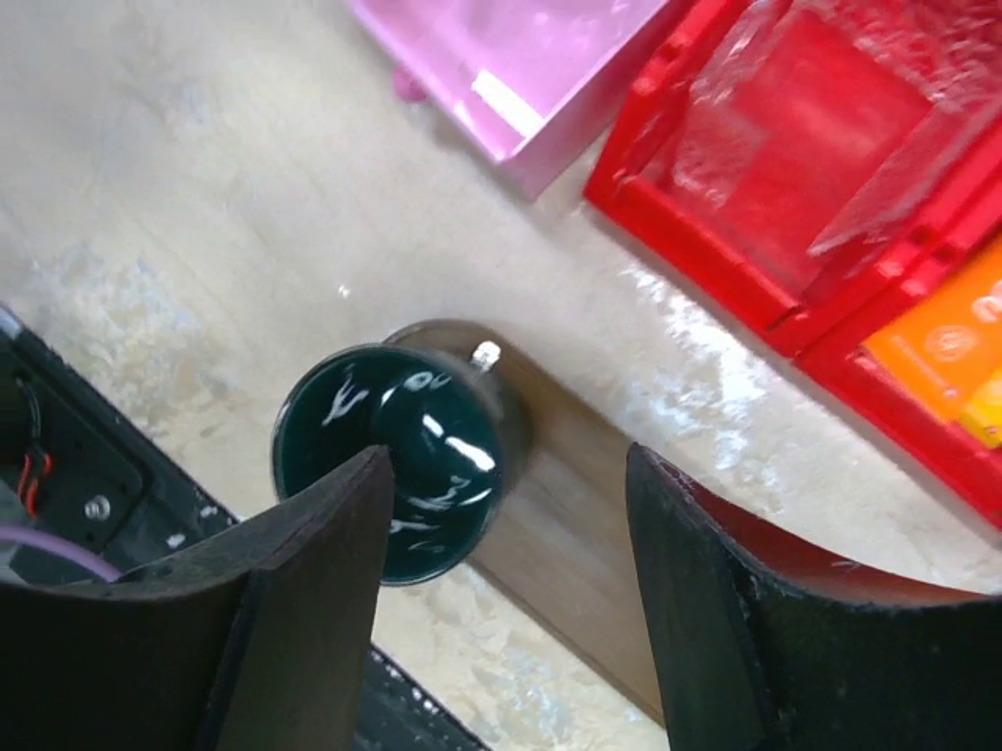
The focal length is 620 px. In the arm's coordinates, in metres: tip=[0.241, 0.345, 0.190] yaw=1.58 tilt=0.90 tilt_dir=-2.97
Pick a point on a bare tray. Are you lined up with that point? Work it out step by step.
Bare tray: pixel (594, 531)
Spot straight below the gripper: (575, 422)
Error right in the image ≈ 0.009 m
Error up in the image ≈ -0.052 m
Image right, in the arm's axes = (cos(yaw), sin(yaw)) = (cos(1.58), sin(1.58)) = (-0.009, 1.000)
Image up, in the arm's axes = (-sin(yaw), cos(yaw)) = (-1.000, -0.009)
Move = error right · image right + error up · image up = 0.009 · (-0.009, 1.000) + (-0.052) · (-1.000, -0.009) = (0.052, 0.009) m
Goal = tip + move = (0.241, 0.345) + (0.052, 0.009) = (0.293, 0.354) m
Distance to move = √(0.052² + 0.009²) = 0.053 m
Lined up (within 0.02 m)? 0.053 ≥ 0.02, so no
